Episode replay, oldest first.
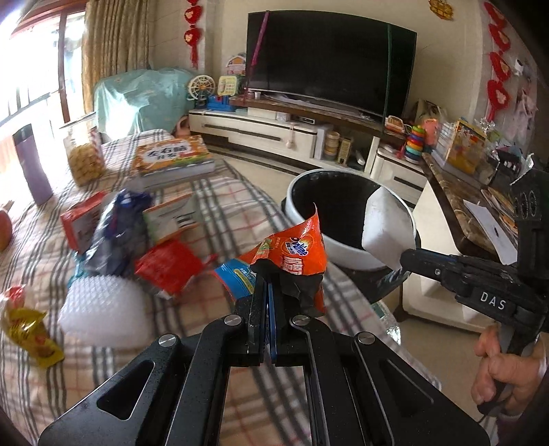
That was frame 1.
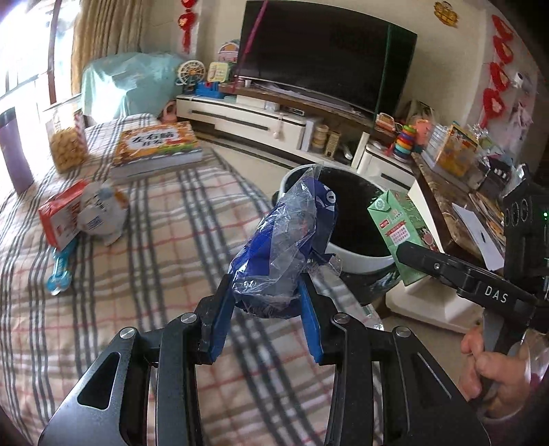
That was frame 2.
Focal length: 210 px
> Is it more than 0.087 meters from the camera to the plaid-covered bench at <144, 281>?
yep
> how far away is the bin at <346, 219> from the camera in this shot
0.370 meters
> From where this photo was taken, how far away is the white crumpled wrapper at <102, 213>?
0.175 meters
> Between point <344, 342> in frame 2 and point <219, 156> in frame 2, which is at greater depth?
point <219, 156> in frame 2
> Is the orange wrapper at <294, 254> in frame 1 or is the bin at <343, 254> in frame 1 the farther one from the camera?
the bin
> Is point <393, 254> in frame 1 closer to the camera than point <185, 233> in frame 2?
yep
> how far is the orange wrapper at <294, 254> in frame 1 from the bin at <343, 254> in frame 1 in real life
0.128 meters
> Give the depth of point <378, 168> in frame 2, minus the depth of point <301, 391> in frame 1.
1.011 meters
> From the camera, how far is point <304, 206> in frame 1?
0.347 meters
